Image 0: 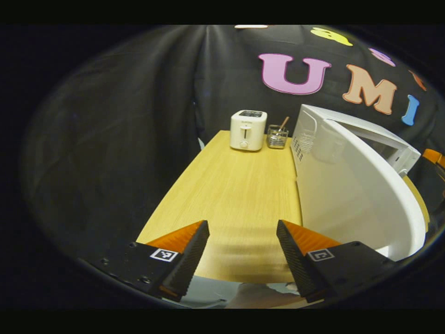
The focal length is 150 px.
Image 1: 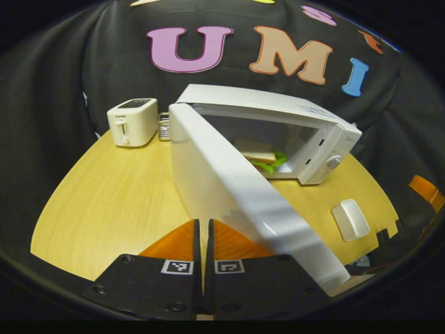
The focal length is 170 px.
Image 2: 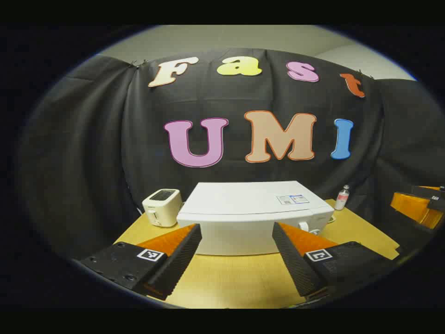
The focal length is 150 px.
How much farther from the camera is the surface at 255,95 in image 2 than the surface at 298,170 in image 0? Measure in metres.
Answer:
0.216
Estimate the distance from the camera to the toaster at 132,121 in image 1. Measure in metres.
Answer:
0.421
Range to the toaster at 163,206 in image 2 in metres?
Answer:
0.545
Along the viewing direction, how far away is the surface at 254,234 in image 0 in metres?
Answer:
0.262
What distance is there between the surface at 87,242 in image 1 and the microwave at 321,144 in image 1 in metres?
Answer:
0.539
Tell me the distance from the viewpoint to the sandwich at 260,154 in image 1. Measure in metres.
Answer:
0.384
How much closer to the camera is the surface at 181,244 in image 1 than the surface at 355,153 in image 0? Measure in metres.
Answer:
0.029
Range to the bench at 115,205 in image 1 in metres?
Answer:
0.306
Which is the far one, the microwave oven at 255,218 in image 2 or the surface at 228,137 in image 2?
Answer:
surface at 228,137 in image 2
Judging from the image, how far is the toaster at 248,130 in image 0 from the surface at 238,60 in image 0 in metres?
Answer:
0.421
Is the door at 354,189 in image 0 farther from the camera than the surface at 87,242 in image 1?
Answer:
no
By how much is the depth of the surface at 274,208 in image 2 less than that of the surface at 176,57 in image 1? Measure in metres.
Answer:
0.136
